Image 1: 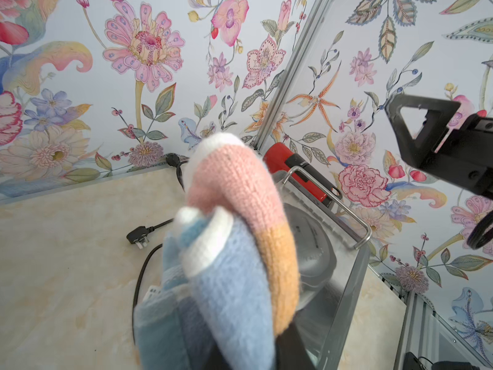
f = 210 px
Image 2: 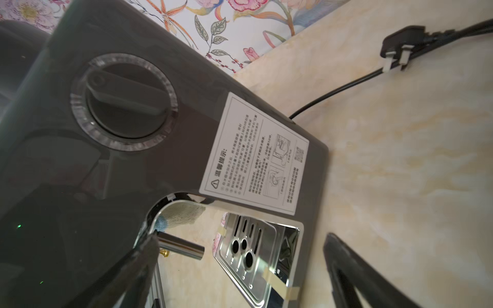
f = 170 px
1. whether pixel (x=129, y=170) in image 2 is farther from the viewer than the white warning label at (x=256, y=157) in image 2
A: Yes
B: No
B
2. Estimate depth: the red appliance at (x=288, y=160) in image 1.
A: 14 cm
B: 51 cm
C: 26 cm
B
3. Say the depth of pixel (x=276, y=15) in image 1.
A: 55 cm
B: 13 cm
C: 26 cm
A
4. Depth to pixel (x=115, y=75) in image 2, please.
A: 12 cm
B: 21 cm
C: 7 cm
A
